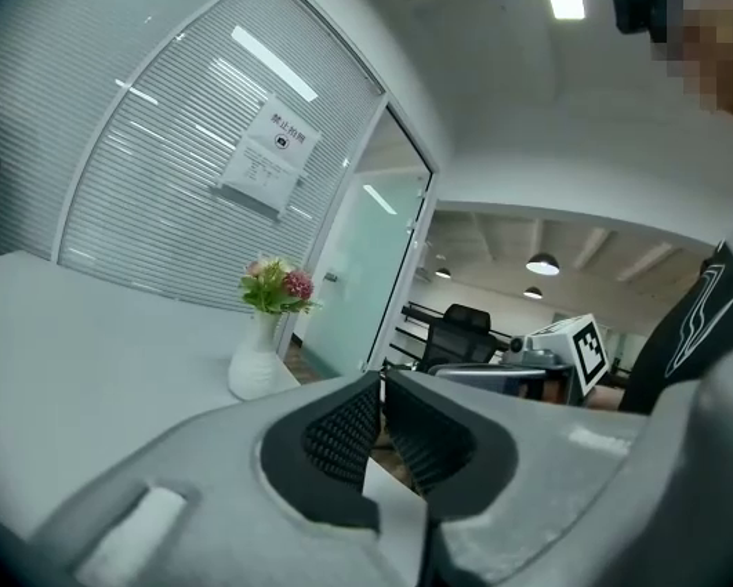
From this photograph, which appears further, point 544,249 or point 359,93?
point 544,249

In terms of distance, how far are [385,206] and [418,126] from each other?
81.9 cm

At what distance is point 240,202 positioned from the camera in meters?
0.807

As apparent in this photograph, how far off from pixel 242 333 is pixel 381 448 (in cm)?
115.7

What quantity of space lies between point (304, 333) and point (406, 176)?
2.161 m

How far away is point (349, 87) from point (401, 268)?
57.97 inches

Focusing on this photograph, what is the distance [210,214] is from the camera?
735 millimetres

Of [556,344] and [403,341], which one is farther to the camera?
[403,341]

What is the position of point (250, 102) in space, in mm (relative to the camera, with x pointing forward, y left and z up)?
(650, 545, 823)

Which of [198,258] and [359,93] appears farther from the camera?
[359,93]

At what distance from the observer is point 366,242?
2.149m

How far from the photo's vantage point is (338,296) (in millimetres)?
2279

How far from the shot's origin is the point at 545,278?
15.208 feet

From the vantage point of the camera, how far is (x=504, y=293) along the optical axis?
520.6 cm

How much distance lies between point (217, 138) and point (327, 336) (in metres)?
1.987

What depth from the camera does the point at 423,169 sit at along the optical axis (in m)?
1.812

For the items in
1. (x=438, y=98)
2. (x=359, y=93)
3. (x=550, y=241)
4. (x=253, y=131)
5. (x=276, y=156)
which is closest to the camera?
(x=253, y=131)

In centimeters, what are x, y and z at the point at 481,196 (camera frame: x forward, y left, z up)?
(167.6, -108.8, 91.4)

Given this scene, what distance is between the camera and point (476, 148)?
1797mm

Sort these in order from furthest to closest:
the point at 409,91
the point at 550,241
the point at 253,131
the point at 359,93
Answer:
the point at 550,241 → the point at 409,91 → the point at 359,93 → the point at 253,131

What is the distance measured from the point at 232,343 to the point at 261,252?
1.614ft

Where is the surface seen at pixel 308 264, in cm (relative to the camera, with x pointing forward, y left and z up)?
(114.6, 32.6, 15.9)

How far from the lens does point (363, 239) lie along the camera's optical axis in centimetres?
217.9
